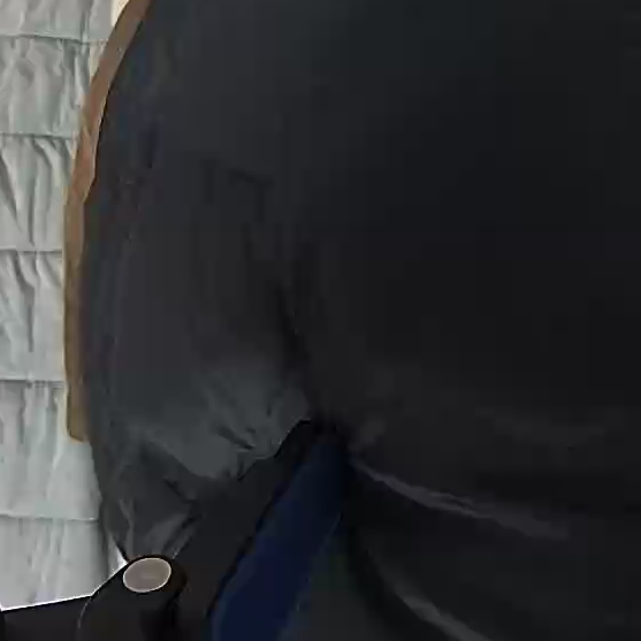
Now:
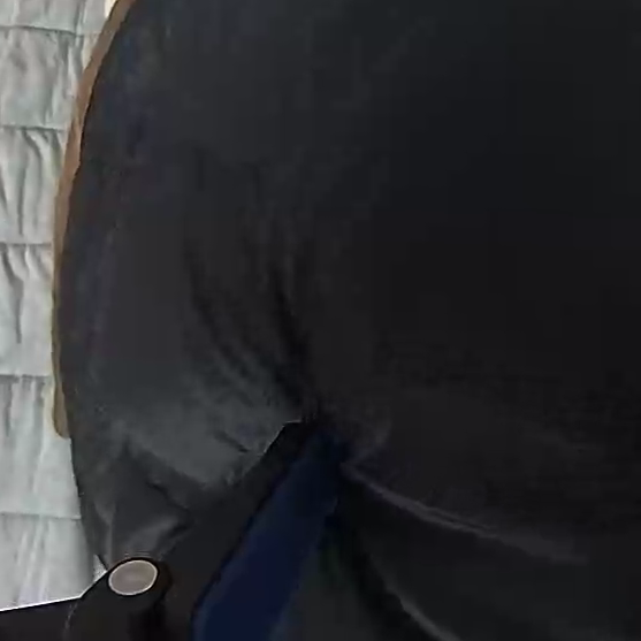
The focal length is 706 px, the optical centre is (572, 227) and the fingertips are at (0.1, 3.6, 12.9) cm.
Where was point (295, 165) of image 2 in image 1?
[287, 177]
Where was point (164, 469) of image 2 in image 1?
[177, 468]
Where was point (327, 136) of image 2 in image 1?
[315, 151]
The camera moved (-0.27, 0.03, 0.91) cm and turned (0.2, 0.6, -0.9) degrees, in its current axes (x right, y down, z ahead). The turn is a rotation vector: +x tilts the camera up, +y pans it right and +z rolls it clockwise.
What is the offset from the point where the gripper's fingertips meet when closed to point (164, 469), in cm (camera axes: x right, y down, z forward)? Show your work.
Match in image 1: (177, 468)
Lens distortion: too large to triangulate
Depth: about 13.1 cm
Right of the camera: about -9.0 cm
Down from the camera: about 5.4 cm
Offset = (right, down, depth) - fingertips = (-9.0, 5.4, 13.1) - (0.1, 3.6, 12.9) = (-9.1, 1.8, 0.2) cm
Is that point where the fingertips would close? no
